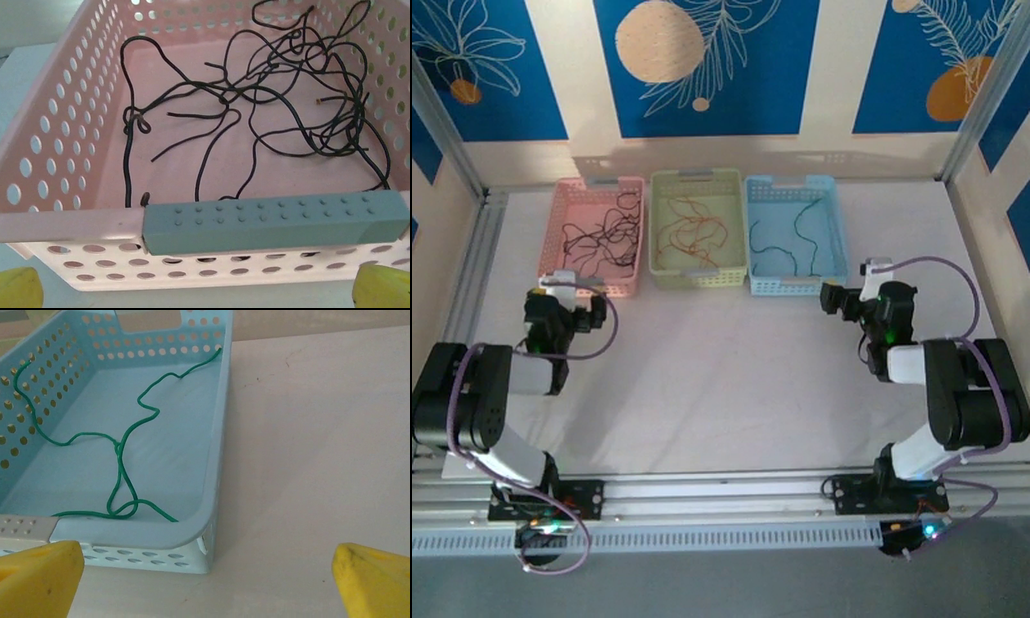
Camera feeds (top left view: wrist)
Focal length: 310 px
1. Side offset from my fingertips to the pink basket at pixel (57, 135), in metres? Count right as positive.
-0.074
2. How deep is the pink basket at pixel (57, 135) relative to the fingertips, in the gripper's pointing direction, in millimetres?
87
